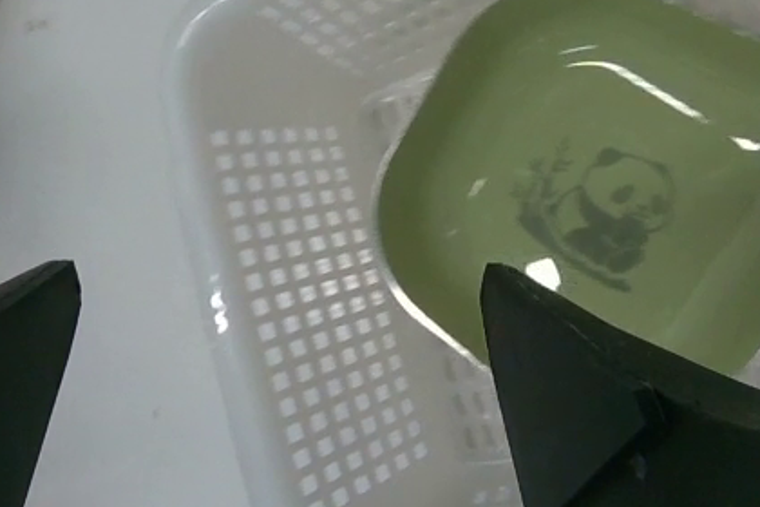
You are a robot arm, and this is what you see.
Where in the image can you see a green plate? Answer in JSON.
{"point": [614, 196]}
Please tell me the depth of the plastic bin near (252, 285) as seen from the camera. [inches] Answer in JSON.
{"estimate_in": 11}
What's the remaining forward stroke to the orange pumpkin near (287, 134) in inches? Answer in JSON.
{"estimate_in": null}
